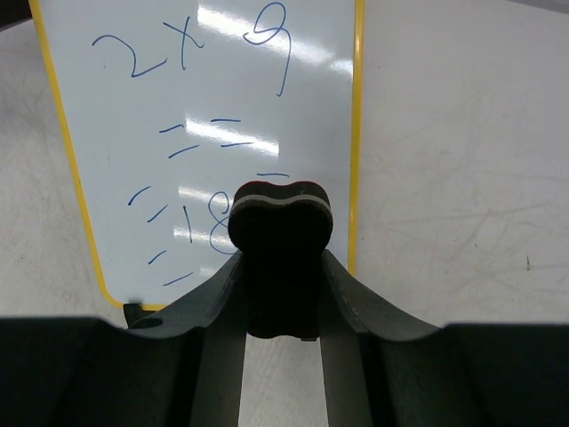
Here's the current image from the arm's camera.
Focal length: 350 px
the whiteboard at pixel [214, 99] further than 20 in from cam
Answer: no
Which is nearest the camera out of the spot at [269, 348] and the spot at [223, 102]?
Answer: the spot at [223, 102]
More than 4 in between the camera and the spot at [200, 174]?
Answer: yes
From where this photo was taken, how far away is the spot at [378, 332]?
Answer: 2.6 in
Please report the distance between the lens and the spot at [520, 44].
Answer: 14.7 in
